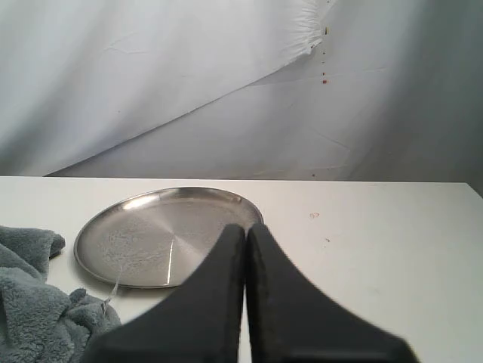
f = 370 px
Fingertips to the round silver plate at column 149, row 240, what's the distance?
approximately 431 millimeters

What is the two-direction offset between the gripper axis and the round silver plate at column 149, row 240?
125 millimeters left, then 207 millimeters down

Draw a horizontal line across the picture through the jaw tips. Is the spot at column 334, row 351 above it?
no

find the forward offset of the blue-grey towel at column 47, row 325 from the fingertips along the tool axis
approximately 149 millimeters

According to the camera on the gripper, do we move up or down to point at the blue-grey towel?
down

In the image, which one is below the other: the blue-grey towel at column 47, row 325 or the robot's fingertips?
the blue-grey towel at column 47, row 325

